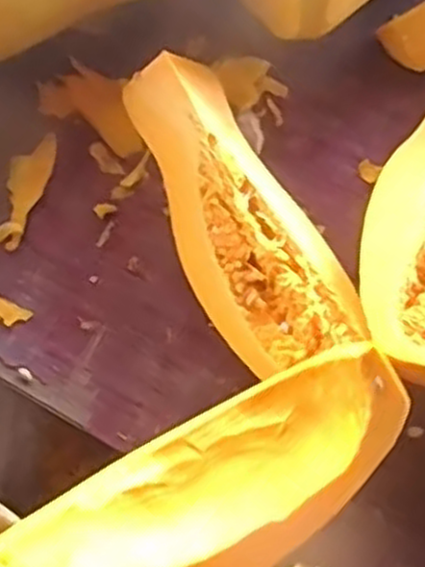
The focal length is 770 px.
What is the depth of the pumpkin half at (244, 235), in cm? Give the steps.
Endpoints: (133, 76), (316, 354)
Real size ≈ 26.1 cm
Size in pixels = √((316 - 133)² + (354 - 76)²) = 333 px
Distance = focal length × real size / size in pixels = 770 × 26.1 / 333 = 60.4 cm
